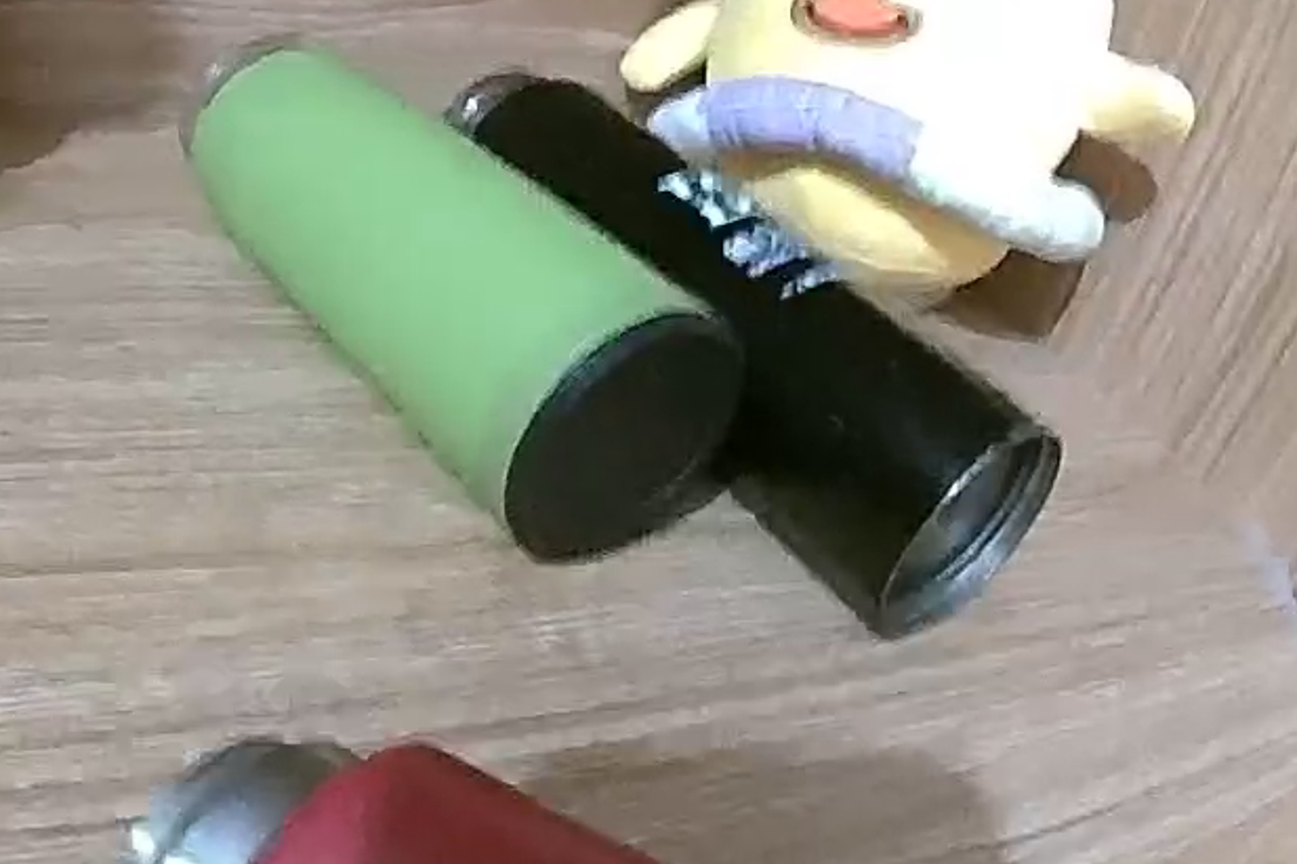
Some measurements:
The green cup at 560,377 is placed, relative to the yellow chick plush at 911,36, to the left in this shot.
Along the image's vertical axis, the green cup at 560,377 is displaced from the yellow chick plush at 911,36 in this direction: down.
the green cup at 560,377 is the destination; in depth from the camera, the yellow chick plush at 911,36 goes closer
